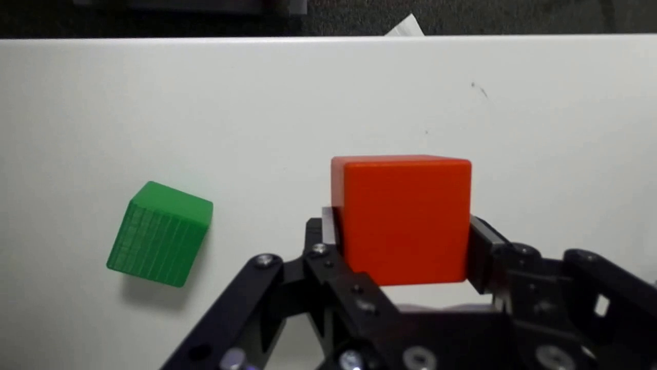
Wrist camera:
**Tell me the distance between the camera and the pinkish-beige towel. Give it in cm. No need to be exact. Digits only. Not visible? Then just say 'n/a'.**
n/a

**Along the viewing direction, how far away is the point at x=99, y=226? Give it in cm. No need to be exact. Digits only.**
26

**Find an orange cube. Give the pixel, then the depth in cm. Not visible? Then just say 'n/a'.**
x=407, y=221, 14 centimeters

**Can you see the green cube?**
Yes

